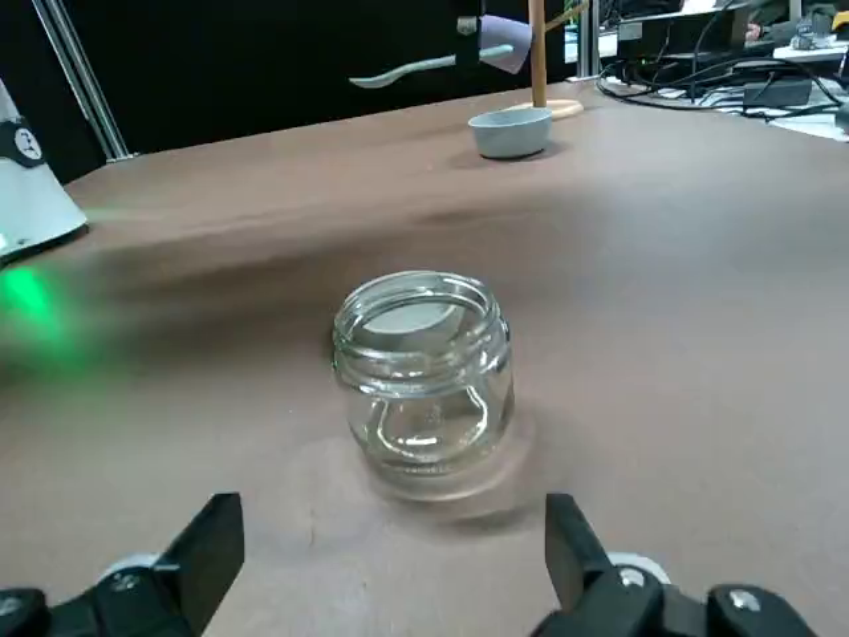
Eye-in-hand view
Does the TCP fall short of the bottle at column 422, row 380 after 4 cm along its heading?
Yes
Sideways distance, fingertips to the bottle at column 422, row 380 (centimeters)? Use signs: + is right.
0.7
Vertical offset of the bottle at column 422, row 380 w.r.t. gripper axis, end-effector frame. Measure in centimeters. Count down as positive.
-1.8
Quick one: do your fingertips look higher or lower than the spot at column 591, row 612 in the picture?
Higher
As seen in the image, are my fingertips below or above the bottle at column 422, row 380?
Below
